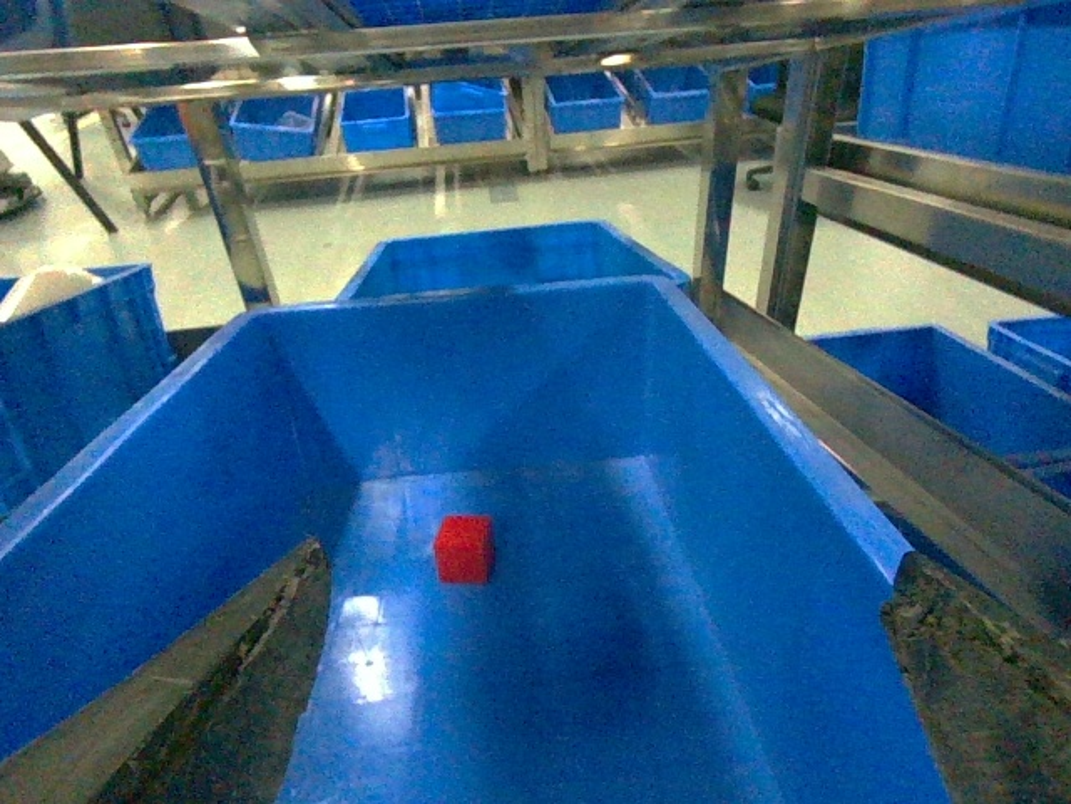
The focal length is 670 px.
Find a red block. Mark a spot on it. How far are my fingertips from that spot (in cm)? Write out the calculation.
Where the fingertips would meet: pixel (609, 569), depth ≈ 10.1 cm
Red block: pixel (464, 550), depth ≈ 47.4 cm
Forward = object depth - fingertip depth = 47.4 - 10.1 = 37.3 cm
Right of the fingertips ≈ -6.9 cm
Down from the fingertips ≈ 7.1 cm
Straight-line distance = √(forward² + right² + down²) = √(37.3² + (-6.9)² + 7.1²) = 38.6 cm
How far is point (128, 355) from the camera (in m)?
0.84
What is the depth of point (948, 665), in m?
0.09
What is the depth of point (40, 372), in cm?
67.1
